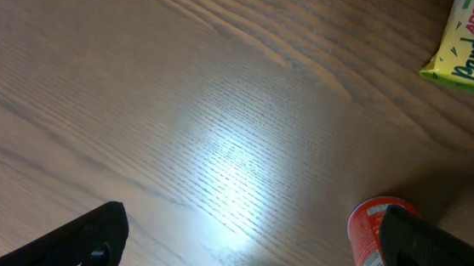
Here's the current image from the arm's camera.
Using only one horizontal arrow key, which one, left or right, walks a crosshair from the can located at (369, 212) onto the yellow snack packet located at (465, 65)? right
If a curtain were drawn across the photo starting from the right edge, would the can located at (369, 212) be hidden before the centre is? yes
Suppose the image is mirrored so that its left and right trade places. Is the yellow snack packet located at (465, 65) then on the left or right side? left
